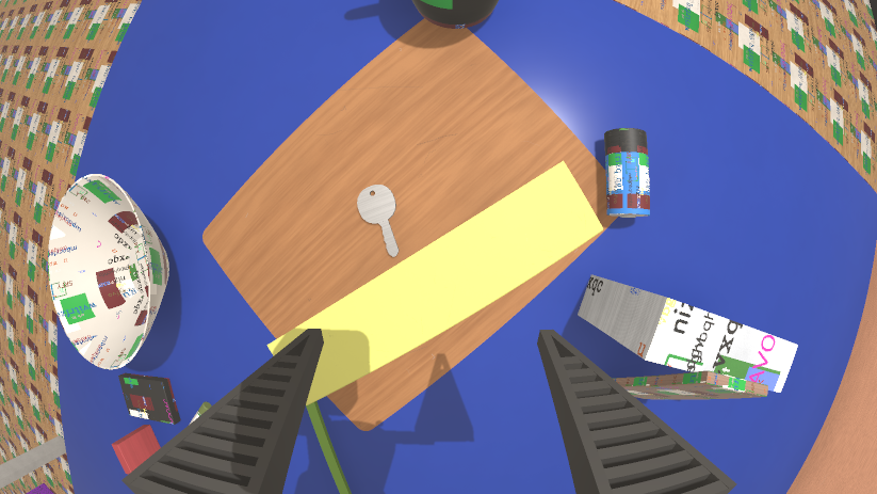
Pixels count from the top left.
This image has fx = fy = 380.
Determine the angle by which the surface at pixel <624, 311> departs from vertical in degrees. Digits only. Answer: 0
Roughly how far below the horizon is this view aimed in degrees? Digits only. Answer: 87
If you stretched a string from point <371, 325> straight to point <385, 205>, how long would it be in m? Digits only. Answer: 0.12
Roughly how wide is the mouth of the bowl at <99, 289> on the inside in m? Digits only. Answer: 0.16
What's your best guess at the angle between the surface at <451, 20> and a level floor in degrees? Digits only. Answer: 81
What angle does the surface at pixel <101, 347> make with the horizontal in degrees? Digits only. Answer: 59
